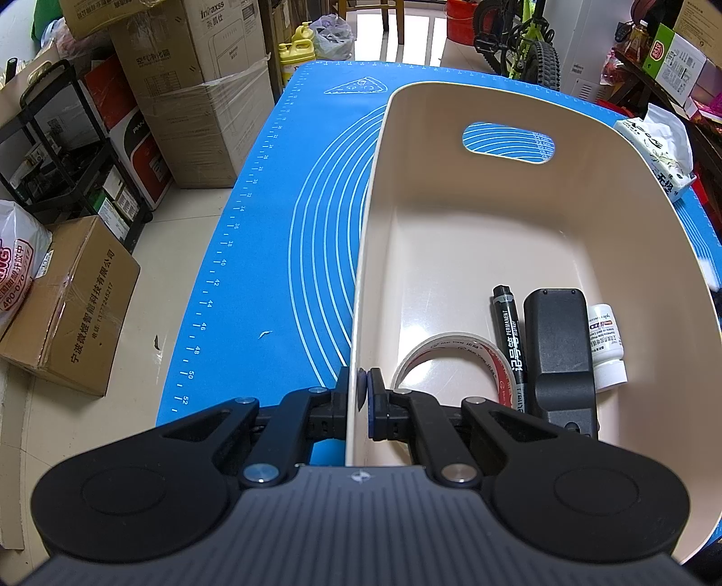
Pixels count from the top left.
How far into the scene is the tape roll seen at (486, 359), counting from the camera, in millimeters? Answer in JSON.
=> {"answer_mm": 215}
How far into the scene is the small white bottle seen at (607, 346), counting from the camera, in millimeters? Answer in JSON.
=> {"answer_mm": 190}
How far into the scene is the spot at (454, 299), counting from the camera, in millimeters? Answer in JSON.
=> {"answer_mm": 246}
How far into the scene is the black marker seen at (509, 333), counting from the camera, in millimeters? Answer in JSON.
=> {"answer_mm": 215}
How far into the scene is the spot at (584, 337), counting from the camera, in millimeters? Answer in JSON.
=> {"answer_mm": 188}
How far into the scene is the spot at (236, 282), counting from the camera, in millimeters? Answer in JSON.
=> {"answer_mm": 255}
